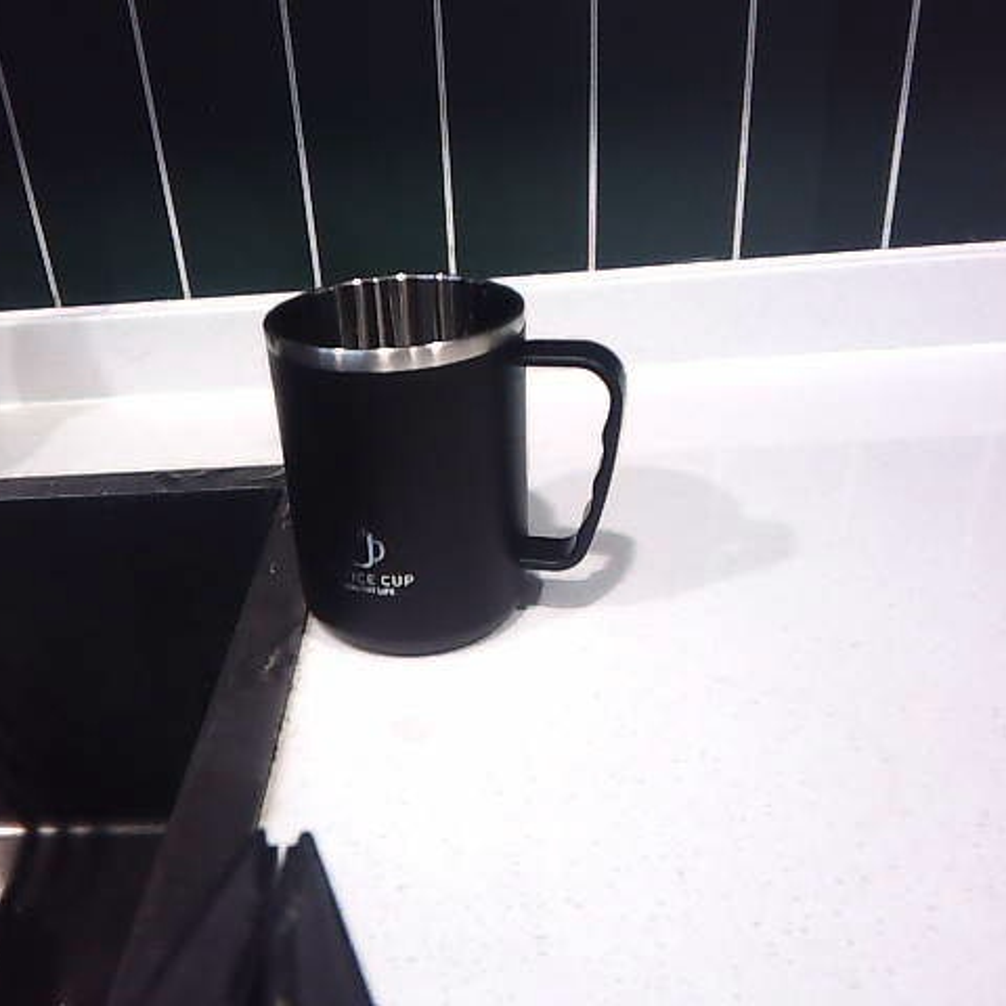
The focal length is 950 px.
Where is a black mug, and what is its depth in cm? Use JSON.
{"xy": [420, 464], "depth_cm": 28.7}
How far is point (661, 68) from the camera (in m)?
0.484
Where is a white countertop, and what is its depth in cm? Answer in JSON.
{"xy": [745, 690], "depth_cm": 29.3}
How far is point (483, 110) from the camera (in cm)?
49.9
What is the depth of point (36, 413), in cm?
56.4
